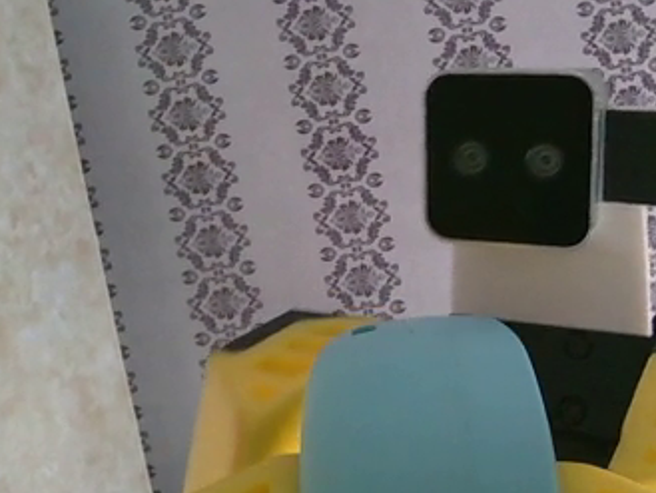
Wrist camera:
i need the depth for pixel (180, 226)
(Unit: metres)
roughly 0.755 m
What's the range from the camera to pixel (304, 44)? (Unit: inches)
roughly 28.1 in
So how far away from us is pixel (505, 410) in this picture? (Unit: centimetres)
roughly 7.8 cm
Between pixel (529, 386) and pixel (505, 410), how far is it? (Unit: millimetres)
roughly 5 mm
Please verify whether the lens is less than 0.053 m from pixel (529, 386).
no
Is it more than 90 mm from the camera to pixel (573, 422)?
yes
